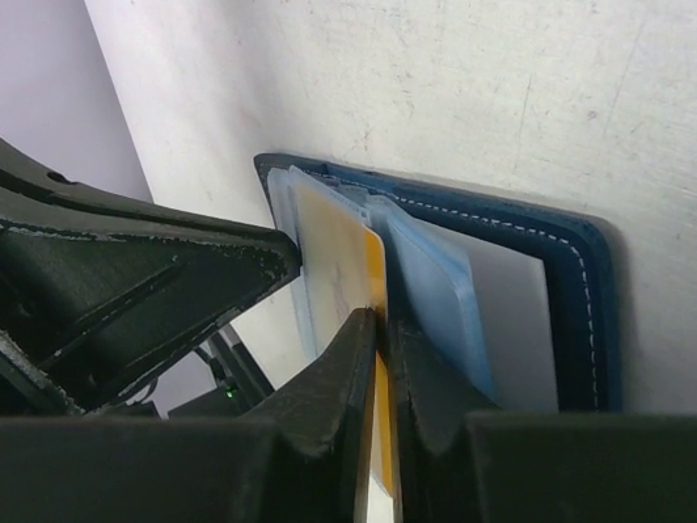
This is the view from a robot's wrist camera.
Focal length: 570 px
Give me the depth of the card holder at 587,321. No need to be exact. 9 centimetres
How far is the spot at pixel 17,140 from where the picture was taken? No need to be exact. 58 centimetres
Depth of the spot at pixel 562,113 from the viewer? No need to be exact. 8 centimetres
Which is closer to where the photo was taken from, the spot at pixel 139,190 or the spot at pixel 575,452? The spot at pixel 575,452
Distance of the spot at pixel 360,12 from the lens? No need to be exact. 12 centimetres
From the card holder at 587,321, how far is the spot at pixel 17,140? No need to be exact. 63 centimetres
